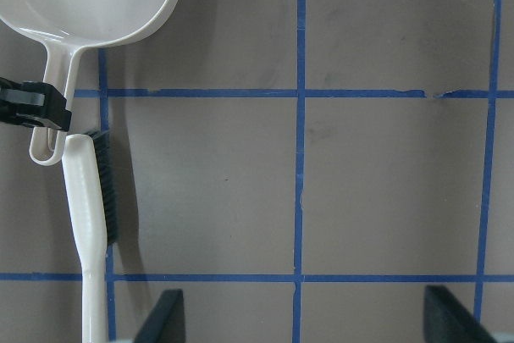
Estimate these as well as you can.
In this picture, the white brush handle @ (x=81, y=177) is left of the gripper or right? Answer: Left.
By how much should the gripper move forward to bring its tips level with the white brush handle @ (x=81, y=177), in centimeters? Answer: 28.4 cm.
